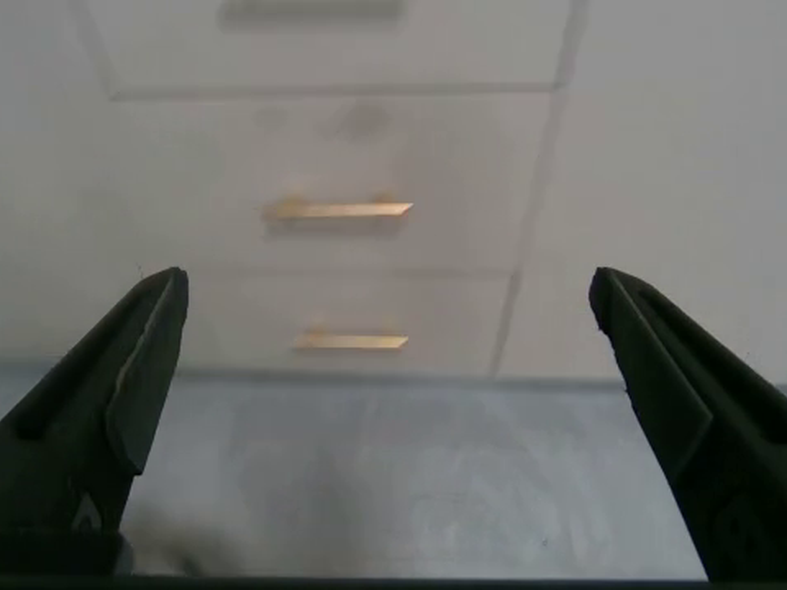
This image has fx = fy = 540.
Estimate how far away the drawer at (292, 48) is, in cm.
45.2
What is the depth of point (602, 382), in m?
0.79
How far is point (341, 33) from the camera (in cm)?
43.5
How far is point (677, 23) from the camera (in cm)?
41.4
